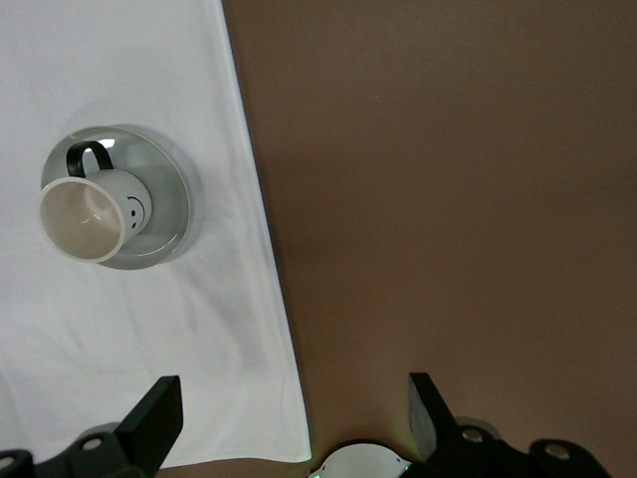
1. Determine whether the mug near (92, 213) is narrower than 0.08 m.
No
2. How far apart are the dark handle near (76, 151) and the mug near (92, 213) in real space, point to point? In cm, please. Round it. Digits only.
11
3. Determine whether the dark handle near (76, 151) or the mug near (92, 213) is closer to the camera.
dark handle
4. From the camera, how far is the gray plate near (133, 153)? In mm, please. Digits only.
462
